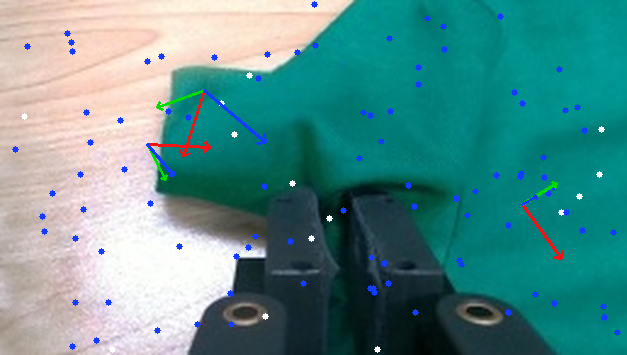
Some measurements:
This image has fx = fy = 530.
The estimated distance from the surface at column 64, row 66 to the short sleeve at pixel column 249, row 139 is six centimetres.
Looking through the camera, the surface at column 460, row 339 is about seven centimetres away.
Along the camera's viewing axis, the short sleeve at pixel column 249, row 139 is ten centimetres out.
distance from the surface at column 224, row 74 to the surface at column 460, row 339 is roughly nine centimetres
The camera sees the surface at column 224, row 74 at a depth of thirteen centimetres.
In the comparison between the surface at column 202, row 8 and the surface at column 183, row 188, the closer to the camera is the surface at column 183, row 188.
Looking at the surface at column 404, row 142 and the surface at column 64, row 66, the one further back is the surface at column 64, row 66.
